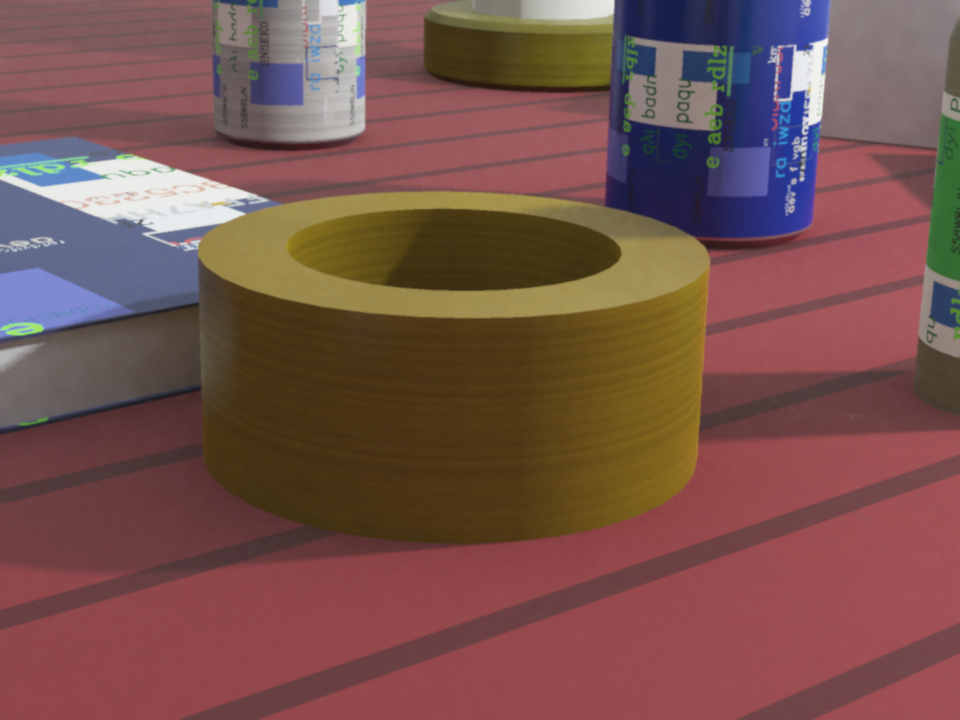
Seen from the camera, the spot at (892, 598) lies at a depth of 33.7 cm.
The range from the camera to the spot at (2, 402) is 41.1 cm.
The spot at (294, 520) has a depth from the camera of 36.5 cm.
The spot at (935, 296) lies at roughly 44.0 cm from the camera.
